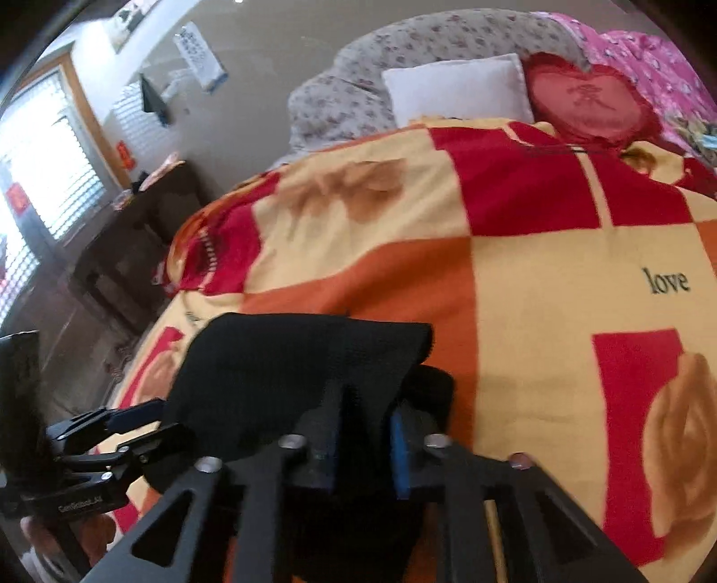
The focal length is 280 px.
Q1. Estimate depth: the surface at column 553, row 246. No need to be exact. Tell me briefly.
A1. About 7 inches.

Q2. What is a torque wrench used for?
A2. It tightens bolts or nuts to a specific torque.

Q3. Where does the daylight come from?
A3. A bright window at left

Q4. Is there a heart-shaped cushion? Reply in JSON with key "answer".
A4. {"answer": "yes"}

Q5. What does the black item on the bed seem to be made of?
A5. Fabric

